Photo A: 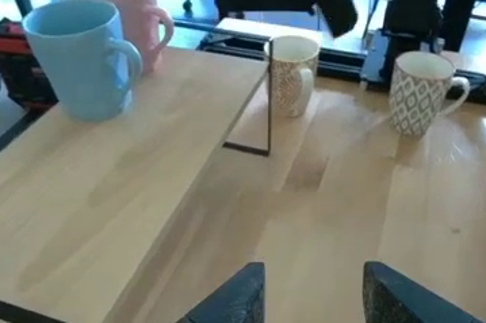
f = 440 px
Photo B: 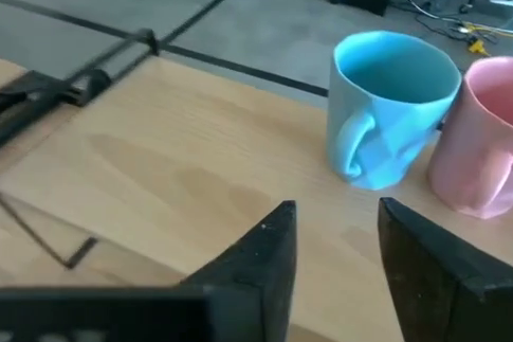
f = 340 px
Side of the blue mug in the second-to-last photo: left.
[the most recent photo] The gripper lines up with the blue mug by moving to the right.
